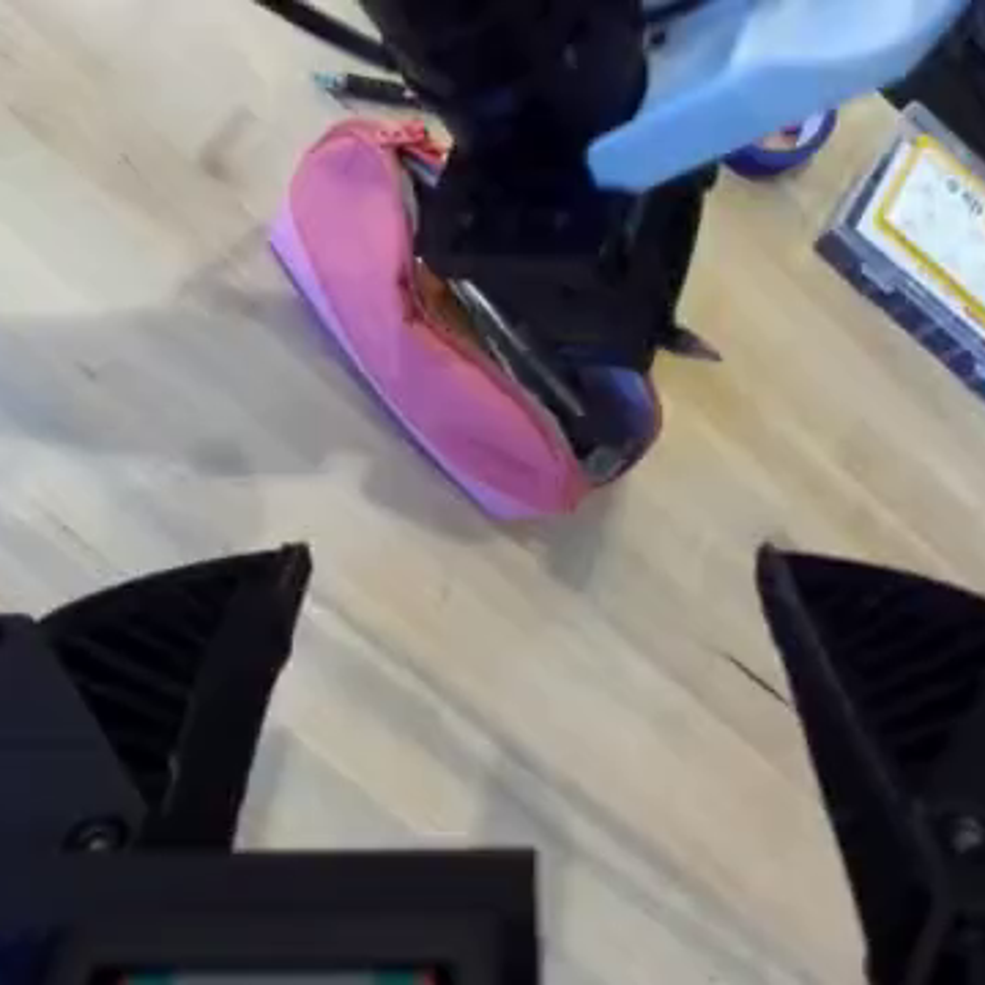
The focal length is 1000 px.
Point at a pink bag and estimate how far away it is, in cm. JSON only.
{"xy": [471, 414], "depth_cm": 48.7}
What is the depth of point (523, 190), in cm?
29.4
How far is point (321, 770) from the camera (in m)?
0.473
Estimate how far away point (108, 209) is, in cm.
50.3
